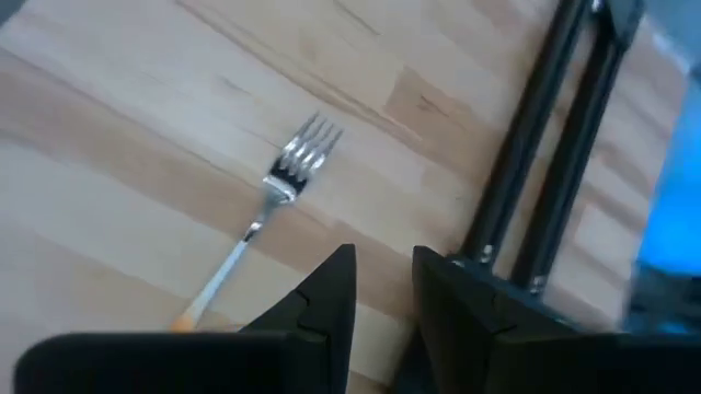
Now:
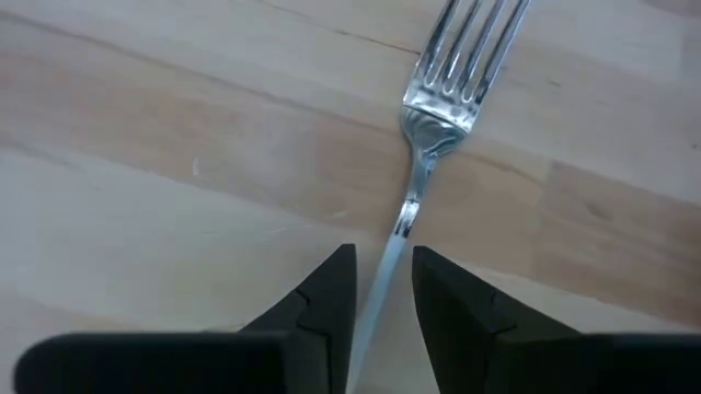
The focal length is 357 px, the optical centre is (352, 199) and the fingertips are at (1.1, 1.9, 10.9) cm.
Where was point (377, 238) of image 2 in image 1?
[233, 238]
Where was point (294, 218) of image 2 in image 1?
[191, 221]
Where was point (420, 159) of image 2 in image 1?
[269, 203]
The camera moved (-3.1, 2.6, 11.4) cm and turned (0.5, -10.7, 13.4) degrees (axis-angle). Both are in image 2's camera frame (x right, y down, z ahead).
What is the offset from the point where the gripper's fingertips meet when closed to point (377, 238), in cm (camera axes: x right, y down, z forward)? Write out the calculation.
Match in image 1: (233, 238)
Lens distortion: small
Corrected for the turn = (233, 238) rotated by (-0.5, 10.7, -13.4) degrees = (315, 257)
Parallax in x = 315 - 377 = -62 px
Pixels from centre = 315 - 352 = -37 px
Depth = (focal length * move right - pixels from centre * move ahead) / parallax = (357 * (-3.1) - (-37) * 11.4) / (-62) = (-1106.7 - (-421.8)) / (-62) = -684.9 / (-62) = 11.0 cm
Right of the camera = (x - centre x) * depth / focal length = (377 - 352) * 11.0 / 357 = 0.8 cm
Down from the camera = (y - centre y) * depth / focal length = (238 - 199) * 11.0 / 357 = 1.2 cm
Offset = (right, down, depth) - fingertips = (0.8, 1.2, 11.0) - (1.1, 1.9, 10.9) = (-0.3, -0.7, 0.1) cm
Between the fingers? yes
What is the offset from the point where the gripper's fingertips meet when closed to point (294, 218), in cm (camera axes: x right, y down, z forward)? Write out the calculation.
Match in image 1: (191, 221)
Lens distortion: small
Corrected for the turn = (191, 221) rotated by (-0.5, 10.7, -13.4) degrees = (274, 250)
Parallax in y = 250 - 218 = 32 px
Pixels from centre = 250 - 199 = 51 px
Depth = (focal length * move down - pixels from centre * move ahead) / parallax = (357 * 2.6 - 51 * 11.4) / 32 = (928.2 - 581.4) / 32 = 346.8 / 32 = 10.8 cm
Right of the camera = (x - centre x) * depth / focal length = (294 - 352) * 10.8 / 357 = -1.8 cm
Down from the camera = (y - centre y) * depth / focal length = (218 - 199) * 10.8 / 357 = 0.6 cm
Offset = (right, down, depth) - fingertips = (-1.8, 0.6, 10.8) - (1.1, 1.9, 10.9) = (-2.9, -1.3, -0.1) cm
Between the fingers? maybe
